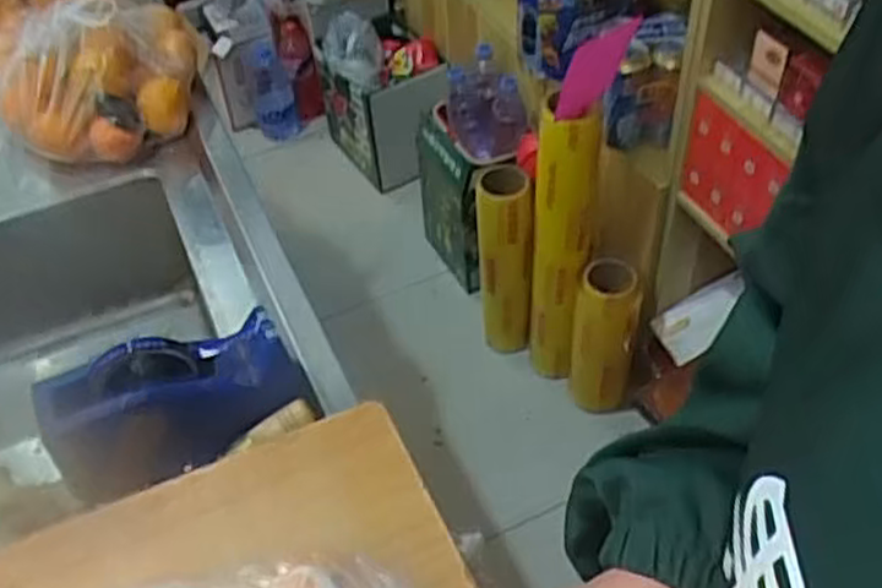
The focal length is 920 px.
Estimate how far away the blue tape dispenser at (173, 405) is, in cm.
72.6
